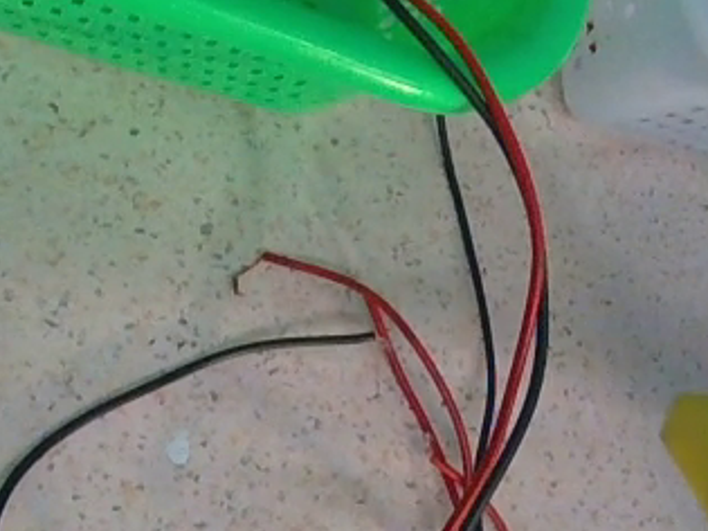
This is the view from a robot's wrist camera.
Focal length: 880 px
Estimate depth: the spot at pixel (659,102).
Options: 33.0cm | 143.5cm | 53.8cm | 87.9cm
33.0cm
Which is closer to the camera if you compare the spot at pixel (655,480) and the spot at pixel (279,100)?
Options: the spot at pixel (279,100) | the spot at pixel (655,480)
the spot at pixel (279,100)
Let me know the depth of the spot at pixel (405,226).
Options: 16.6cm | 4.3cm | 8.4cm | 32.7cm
32.7cm
